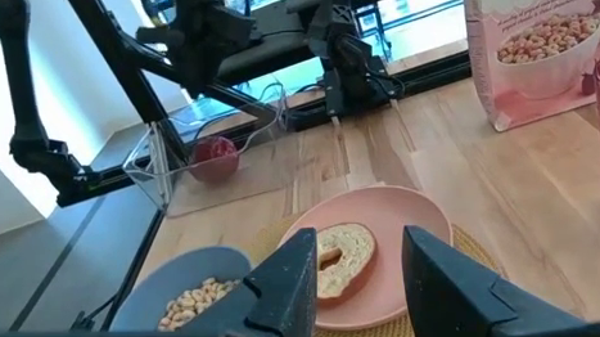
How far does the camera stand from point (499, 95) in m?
0.534

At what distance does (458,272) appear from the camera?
76mm

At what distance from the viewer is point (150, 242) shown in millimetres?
647

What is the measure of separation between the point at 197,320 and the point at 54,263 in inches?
111.07

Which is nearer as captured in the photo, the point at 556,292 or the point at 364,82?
the point at 556,292

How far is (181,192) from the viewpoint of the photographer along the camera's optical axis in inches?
26.50

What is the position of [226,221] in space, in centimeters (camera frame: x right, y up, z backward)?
(-10.7, -7.9, -62.1)

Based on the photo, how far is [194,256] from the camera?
46.5cm

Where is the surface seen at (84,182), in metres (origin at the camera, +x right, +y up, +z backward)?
(-0.442, -0.028, -0.876)

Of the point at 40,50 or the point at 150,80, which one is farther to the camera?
the point at 40,50

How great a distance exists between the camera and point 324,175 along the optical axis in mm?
631

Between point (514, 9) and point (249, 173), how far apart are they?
41.1cm

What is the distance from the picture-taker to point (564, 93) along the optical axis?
52.7 centimetres

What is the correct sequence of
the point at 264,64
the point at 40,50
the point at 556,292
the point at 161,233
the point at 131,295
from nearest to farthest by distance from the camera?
1. the point at 556,292
2. the point at 131,295
3. the point at 161,233
4. the point at 264,64
5. the point at 40,50

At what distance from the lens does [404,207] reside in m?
0.482

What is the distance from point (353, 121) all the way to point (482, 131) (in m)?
0.228

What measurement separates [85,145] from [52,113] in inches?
14.46

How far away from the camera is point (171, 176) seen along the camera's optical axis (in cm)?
66.0

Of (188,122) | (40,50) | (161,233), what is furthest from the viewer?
(40,50)

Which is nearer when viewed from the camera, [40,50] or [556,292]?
[556,292]

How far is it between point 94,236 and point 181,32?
7.612ft

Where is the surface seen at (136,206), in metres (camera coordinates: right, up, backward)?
(-1.022, -0.239, -2.669)

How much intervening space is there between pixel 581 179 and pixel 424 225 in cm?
18.2
